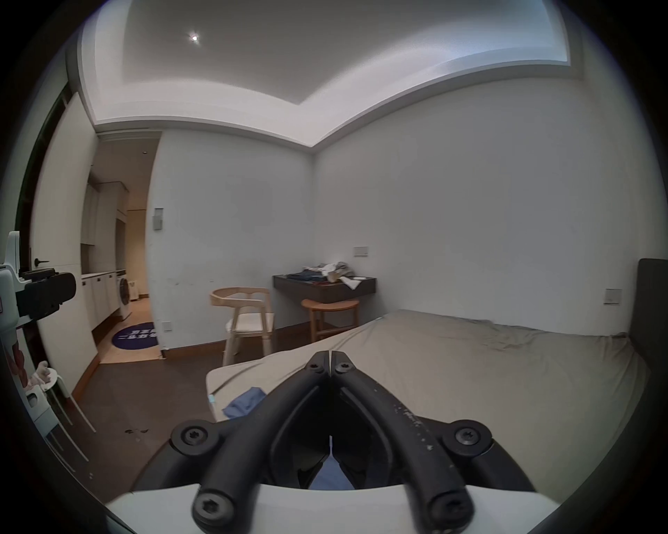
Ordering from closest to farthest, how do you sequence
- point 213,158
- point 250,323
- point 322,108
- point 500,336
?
1. point 500,336
2. point 250,323
3. point 213,158
4. point 322,108

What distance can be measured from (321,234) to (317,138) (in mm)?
1312

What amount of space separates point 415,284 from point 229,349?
59.05 inches

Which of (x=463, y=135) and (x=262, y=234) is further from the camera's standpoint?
(x=262, y=234)

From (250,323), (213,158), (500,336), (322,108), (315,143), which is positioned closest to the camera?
(500,336)

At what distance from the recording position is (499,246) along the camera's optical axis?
1.002 meters

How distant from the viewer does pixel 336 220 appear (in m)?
2.193

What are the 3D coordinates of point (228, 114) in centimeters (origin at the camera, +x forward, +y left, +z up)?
(163.2, 123.3, 178.7)

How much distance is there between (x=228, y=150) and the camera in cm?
171.5

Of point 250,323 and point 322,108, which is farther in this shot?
point 322,108

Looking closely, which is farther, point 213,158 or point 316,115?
point 316,115

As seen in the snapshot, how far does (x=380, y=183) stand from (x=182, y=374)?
2459mm

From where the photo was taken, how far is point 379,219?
1.757m

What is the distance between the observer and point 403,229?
61.89 inches

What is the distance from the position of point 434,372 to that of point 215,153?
8.307 feet

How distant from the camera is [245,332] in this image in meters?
1.246

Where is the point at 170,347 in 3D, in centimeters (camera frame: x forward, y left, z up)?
(136.0, 156.7, -76.9)

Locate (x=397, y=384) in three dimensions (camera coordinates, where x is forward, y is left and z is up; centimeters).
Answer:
(63.2, -23.5, -43.9)

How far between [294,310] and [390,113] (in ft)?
7.927

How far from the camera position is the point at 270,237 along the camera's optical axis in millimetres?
2104

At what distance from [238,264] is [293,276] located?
1.977 feet

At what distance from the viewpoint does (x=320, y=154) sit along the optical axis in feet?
7.766

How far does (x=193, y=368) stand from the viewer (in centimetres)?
129.2
